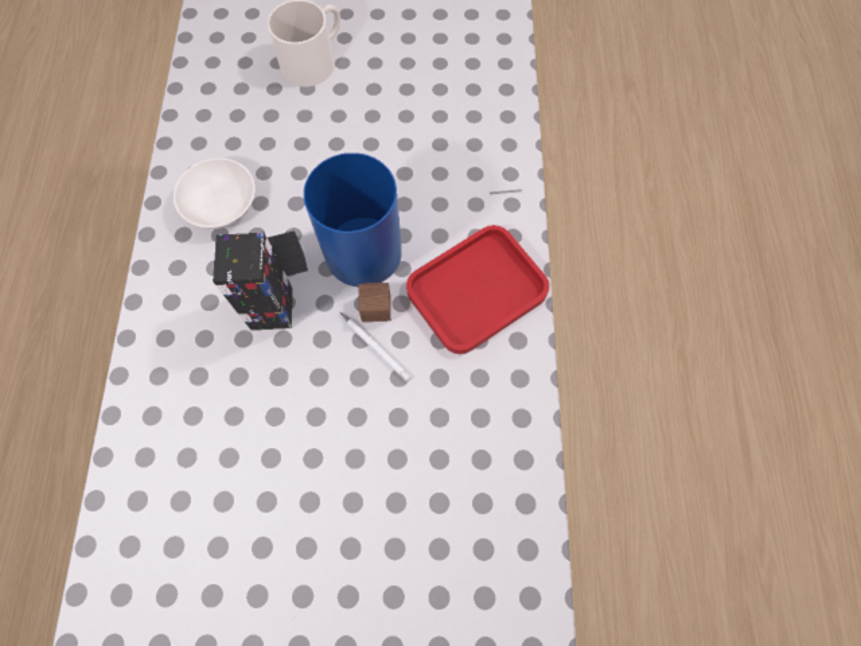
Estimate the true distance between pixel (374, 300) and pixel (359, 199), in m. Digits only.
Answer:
0.151
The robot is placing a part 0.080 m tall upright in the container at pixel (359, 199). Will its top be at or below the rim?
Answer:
Yes.
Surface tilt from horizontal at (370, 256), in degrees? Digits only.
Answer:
90
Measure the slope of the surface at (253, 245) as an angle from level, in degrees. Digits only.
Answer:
0
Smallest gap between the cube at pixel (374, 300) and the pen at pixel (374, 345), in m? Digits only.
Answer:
0.007
